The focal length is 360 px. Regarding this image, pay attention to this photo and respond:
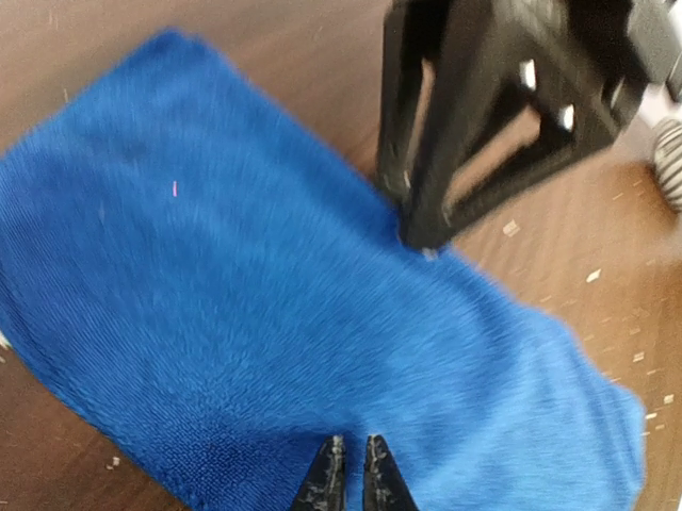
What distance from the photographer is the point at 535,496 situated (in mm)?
109

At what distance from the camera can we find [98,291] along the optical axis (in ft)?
0.32

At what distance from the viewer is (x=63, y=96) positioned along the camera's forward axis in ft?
0.41

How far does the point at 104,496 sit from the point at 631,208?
363 millimetres

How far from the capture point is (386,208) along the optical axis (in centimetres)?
13.5

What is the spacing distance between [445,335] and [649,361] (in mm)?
177

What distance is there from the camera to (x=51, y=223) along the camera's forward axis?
0.323ft

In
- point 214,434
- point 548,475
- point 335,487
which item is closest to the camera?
point 335,487

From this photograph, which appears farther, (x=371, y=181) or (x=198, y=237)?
(x=371, y=181)

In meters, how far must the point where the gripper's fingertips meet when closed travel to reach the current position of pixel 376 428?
0.01

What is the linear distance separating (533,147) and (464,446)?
0.335 ft

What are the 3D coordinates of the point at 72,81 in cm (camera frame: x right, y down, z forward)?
(-14.2, -9.5, 12.9)

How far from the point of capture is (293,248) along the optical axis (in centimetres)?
12.0

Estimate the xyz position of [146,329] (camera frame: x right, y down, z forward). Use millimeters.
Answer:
(-63, 19, 98)

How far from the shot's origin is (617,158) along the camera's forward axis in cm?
25.2

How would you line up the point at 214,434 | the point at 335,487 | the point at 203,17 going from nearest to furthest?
the point at 335,487 < the point at 214,434 < the point at 203,17

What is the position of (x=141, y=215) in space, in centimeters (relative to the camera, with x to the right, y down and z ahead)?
(-7.1, -1.7, 10.7)

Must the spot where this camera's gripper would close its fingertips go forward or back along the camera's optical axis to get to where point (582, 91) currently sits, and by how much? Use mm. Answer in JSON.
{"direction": "back", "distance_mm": 18}

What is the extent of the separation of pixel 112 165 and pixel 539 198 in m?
0.21

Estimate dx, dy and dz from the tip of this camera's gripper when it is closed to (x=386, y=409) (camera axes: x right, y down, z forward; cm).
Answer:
(1.0, -0.8, 1.3)

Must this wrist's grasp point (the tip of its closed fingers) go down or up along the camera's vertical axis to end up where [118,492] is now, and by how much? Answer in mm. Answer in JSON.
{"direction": "down", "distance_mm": 20}

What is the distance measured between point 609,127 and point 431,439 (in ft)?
0.37

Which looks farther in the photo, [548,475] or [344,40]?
[344,40]

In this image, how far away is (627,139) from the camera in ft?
0.92

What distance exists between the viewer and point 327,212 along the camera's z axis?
5.09 inches

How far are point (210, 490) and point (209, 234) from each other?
81 millimetres

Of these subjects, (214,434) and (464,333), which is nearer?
(214,434)
